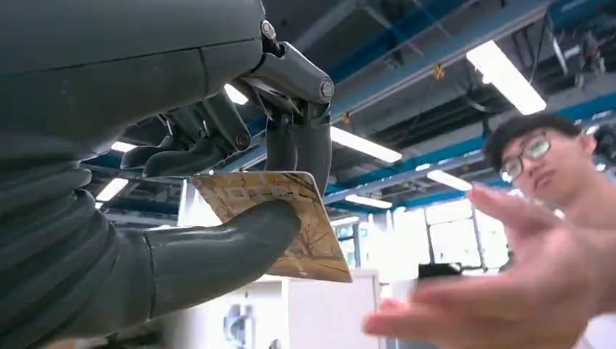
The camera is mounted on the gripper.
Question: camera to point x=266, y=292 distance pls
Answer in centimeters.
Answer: Roughly 74.4 centimeters from the viewpoint.

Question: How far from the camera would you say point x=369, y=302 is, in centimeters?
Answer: I'd say 53.5 centimeters.

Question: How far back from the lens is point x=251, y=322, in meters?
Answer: It's 0.777 meters away.

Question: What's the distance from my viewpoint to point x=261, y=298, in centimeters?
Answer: 75.7 centimeters from the camera.

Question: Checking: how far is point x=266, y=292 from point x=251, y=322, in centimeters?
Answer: They're about 10.2 centimeters apart.

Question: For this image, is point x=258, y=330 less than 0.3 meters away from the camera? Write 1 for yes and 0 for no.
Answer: 0

